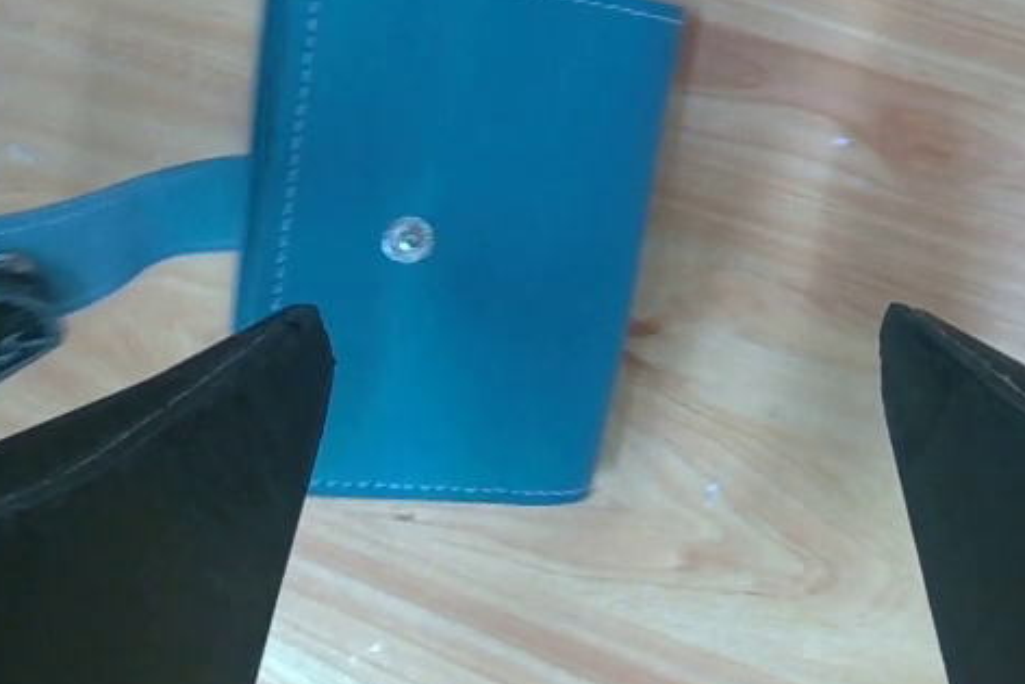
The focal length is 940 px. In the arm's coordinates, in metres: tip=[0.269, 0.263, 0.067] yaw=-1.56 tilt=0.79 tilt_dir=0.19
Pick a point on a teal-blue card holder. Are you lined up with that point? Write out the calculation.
Teal-blue card holder: at (431, 207)
Where the gripper would land if it went straight down: (609, 297)
Gap right in the image ≈ -0.030 m
Gap up in the image ≈ 0.019 m
Image right, in the arm's axes = (cos(yaw), sin(yaw)) = (cos(-1.56), sin(-1.56)) = (0.011, -1.000)
Image up, in the arm's axes = (-sin(yaw), cos(yaw)) = (1.000, 0.011)
Move = gap right · image right + gap up · image up = -0.030 · (0.011, -1.000) + 0.019 · (1.000, 0.011) = (0.019, 0.030) m
New position = tip + move = (0.269, 0.263) + (0.019, 0.030) = (0.288, 0.293) m
Distance to move = √(0.019² + 0.030²) = 0.036 m
Lined up (within 0.02 m)? 0.036 ≥ 0.02, so no
